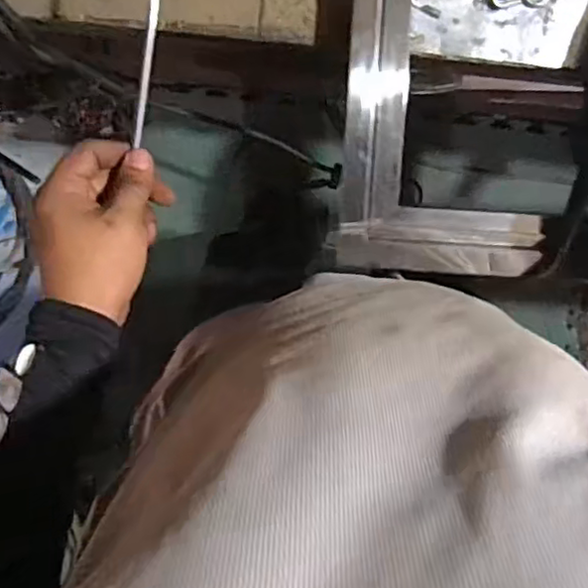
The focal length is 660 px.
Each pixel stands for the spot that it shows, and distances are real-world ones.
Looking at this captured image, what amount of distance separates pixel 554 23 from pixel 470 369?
0.418m

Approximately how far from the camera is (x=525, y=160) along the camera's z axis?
1.297 meters

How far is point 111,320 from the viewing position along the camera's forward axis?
44.4 centimetres

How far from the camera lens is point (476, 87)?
125.5 centimetres

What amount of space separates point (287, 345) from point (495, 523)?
0.502ft

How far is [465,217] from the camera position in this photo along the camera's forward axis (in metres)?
0.589

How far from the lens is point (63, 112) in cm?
137.0

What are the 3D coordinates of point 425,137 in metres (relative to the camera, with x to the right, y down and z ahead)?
(0.285, -0.338, 1.358)

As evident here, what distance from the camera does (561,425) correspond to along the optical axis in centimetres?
28.5

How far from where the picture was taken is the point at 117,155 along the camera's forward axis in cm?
48.0

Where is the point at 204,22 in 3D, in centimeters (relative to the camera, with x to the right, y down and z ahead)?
(-8.4, -25.5, 58.8)

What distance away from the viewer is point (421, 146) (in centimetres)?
137.1

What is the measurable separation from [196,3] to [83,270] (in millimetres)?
296

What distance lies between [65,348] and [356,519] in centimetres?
25.6

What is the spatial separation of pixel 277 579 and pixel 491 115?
1.224m

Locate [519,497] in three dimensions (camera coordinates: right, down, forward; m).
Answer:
(0.077, 0.067, 0.232)

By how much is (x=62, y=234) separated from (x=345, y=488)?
0.271 metres

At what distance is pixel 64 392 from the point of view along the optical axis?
427mm
